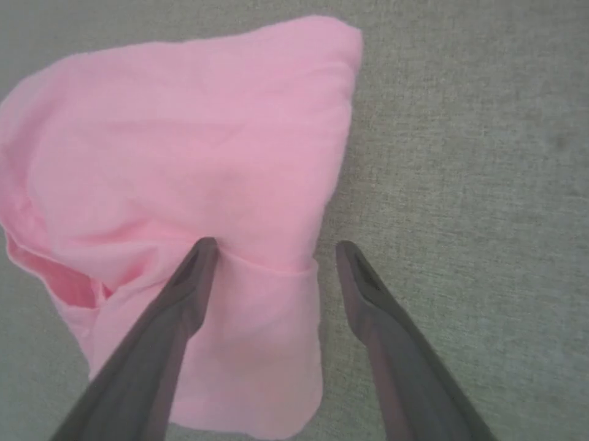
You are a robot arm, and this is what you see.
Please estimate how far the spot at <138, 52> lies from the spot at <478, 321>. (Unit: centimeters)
16.6

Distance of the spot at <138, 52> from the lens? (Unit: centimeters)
11.0

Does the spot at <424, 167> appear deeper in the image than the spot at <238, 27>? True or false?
false

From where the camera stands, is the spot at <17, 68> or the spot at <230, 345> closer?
spot at <230, 345>

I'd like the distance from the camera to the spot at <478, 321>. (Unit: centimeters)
12.1

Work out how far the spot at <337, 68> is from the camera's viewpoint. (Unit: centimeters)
9.5

